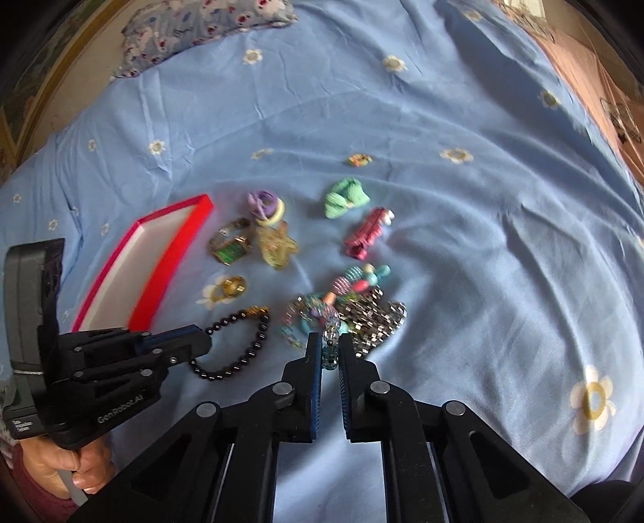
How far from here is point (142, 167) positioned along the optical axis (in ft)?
1.549

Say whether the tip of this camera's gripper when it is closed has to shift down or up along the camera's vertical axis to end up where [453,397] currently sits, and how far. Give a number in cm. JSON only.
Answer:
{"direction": "down", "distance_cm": 3.0}

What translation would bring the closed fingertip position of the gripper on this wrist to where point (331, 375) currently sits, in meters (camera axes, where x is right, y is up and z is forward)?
(0.001, -0.024, 0.013)

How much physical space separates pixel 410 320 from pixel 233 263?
0.607 feet

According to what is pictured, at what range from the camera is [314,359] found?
0.097m

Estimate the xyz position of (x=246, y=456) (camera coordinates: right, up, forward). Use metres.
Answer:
(-0.021, -0.047, 0.050)

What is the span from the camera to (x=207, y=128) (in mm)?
458

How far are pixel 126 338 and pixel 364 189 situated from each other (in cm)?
25.5

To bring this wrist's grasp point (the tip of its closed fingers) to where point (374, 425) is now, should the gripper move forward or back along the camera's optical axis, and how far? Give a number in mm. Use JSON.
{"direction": "back", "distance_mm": 62}

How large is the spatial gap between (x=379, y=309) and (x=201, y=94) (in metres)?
0.630

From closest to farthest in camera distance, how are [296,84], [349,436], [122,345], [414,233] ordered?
1. [349,436]
2. [122,345]
3. [414,233]
4. [296,84]

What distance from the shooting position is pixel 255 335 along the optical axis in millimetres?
176

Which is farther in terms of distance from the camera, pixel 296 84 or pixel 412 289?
pixel 296 84

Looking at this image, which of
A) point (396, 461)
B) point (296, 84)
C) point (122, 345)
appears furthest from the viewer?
point (296, 84)

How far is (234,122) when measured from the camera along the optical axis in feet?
1.479

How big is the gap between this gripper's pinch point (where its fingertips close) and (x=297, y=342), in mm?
40

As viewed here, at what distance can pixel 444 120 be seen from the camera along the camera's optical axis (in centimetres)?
33.9

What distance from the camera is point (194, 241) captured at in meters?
0.304

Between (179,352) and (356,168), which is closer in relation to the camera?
(179,352)

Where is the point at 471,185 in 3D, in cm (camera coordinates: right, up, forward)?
(14.4, 9.1, 20.5)

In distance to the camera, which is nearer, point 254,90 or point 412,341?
point 412,341

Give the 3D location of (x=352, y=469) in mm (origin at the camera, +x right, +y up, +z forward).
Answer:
(13, -102, 100)

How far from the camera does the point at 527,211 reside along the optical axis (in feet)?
0.553

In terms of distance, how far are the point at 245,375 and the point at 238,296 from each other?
0.261 feet

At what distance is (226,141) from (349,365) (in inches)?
21.68

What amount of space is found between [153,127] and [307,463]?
73.1cm

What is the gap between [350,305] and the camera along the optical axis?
16.5 centimetres
